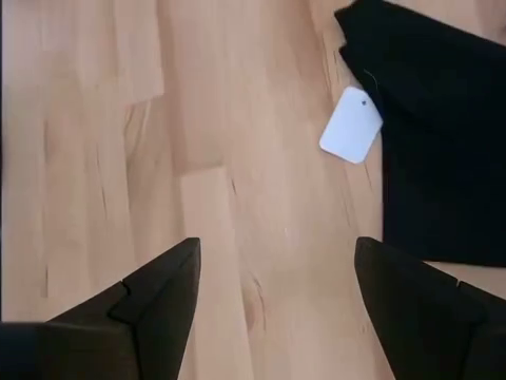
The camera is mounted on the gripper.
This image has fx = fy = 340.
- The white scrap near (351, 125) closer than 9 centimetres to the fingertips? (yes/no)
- no
